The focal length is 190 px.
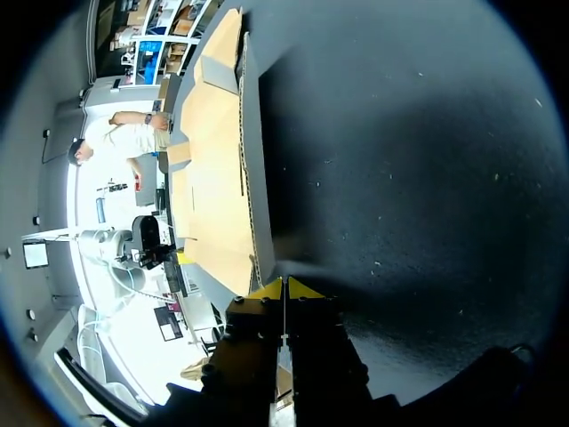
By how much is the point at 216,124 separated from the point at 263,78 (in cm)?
9.6

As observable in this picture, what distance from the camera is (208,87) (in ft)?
0.70

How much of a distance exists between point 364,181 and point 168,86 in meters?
2.42

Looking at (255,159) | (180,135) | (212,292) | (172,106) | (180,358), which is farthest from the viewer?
(180,358)

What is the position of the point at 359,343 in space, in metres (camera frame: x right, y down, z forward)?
(0.037, 0.065, 0.073)

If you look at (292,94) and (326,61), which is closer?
(326,61)

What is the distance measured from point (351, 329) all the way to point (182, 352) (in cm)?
357.8

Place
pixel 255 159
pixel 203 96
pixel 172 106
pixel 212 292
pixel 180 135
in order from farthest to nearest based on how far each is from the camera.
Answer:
pixel 172 106 > pixel 180 135 > pixel 212 292 > pixel 203 96 > pixel 255 159

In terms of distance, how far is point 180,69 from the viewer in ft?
6.63

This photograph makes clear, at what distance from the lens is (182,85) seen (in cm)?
48.3

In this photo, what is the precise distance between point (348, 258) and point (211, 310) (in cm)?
379.5

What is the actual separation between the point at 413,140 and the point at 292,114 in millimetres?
66

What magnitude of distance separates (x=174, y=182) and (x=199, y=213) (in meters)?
0.14

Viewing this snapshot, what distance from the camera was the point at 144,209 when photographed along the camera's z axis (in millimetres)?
2469

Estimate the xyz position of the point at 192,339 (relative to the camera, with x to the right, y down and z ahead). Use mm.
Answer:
(-1511, 2014, 2232)

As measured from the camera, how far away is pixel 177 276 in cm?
117.1

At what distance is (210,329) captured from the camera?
2.91 meters

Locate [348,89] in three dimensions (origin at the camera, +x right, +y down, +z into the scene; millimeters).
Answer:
(27, -54, 65)

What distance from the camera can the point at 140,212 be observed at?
2422 mm

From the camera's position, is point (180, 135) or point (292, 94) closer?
point (292, 94)

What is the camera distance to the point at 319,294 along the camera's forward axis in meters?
0.09

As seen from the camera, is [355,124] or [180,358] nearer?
[355,124]

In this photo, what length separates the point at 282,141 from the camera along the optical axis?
0.10 m
